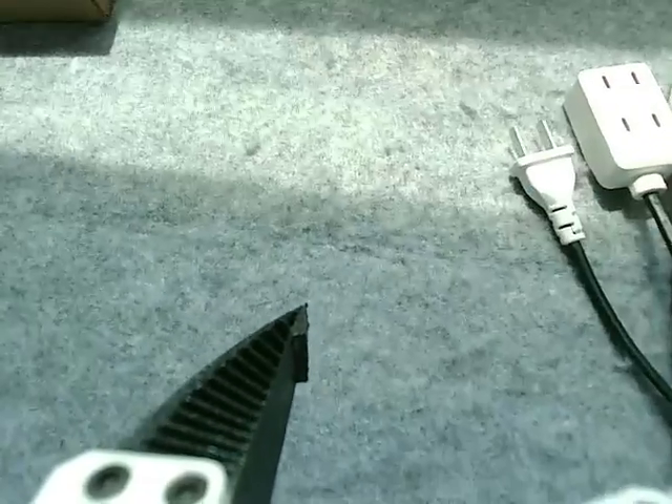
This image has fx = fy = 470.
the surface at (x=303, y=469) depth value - 168 millimeters.
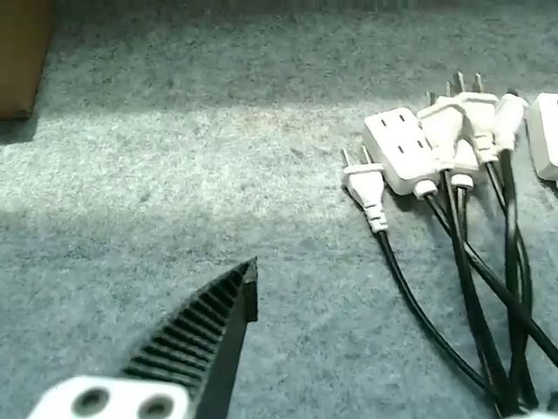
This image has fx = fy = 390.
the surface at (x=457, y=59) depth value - 275 millimeters.
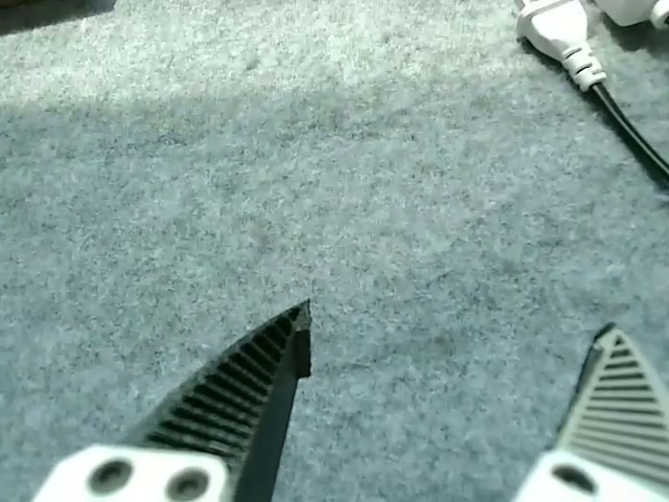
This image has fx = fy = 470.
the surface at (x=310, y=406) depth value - 155 millimeters.
